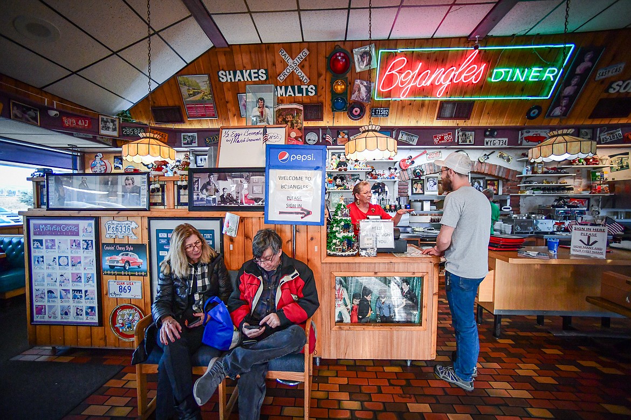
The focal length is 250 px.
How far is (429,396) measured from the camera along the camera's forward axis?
6.72ft

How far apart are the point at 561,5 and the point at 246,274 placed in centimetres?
656

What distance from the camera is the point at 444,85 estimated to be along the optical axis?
17.9ft

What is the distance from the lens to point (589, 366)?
2453 mm

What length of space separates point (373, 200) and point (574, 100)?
4945 millimetres

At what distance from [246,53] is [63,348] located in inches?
223

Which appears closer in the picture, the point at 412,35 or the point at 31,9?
the point at 31,9

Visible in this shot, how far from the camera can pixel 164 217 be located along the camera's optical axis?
7.84 feet

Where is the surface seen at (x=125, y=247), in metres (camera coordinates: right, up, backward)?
(-1.86, -0.36, -2.47)

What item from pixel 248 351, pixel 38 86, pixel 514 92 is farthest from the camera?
pixel 514 92

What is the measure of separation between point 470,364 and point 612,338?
2.36 m

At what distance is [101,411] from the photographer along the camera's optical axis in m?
1.90

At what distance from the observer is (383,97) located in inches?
227

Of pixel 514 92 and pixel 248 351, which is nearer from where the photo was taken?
pixel 248 351

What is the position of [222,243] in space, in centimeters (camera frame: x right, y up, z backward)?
(-87, -31, -235)

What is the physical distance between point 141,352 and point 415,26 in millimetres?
6209

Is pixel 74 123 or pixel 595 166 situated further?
pixel 595 166

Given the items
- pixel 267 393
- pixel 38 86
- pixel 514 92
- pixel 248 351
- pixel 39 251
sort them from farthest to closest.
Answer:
1. pixel 514 92
2. pixel 38 86
3. pixel 39 251
4. pixel 267 393
5. pixel 248 351

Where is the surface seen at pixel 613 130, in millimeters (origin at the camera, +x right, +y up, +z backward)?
(6827, 1816, -5773)

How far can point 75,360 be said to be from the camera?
2482mm

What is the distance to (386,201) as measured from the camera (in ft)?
20.2

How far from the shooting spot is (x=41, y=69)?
4203 mm

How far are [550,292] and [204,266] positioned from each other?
3881 mm
